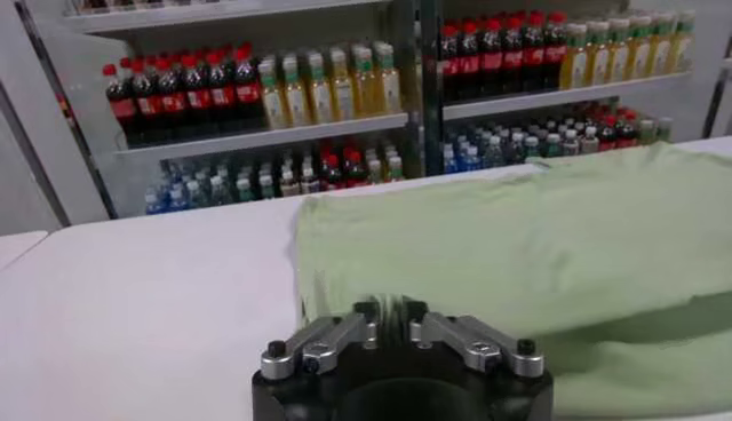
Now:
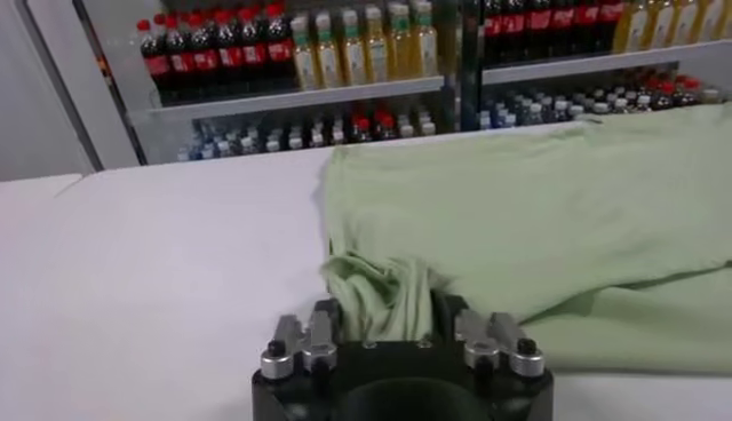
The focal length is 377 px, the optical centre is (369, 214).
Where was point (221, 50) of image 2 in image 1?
[189, 93]
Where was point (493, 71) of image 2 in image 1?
[453, 107]
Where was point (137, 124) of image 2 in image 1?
[102, 166]
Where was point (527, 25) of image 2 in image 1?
[482, 66]
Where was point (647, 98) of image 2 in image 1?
[594, 129]
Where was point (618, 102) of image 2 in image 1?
[568, 133]
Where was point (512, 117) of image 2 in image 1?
[474, 149]
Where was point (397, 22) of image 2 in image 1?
[361, 64]
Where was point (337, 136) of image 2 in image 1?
[307, 173]
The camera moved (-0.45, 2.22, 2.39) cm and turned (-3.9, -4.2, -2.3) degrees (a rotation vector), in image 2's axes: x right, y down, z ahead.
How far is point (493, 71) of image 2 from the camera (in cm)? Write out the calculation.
In image 1: (453, 107)
Lens distortion: small
Without the rotation = (453, 107) rotated by (3.9, 4.2, 2.3) degrees = (490, 80)
Disparity in y = 80 − 71 = 9 px, too small to triangulate
Depth by eye ≈ 109.7 cm
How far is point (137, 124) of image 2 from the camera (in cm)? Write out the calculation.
In image 1: (102, 166)
Lens distortion: small
Without the rotation = (102, 166) rotated by (3.9, 4.2, 2.3) degrees = (141, 133)
Disparity in y = 133 − 124 = 9 px, too small to triangulate
Depth by eye ≈ 109.3 cm
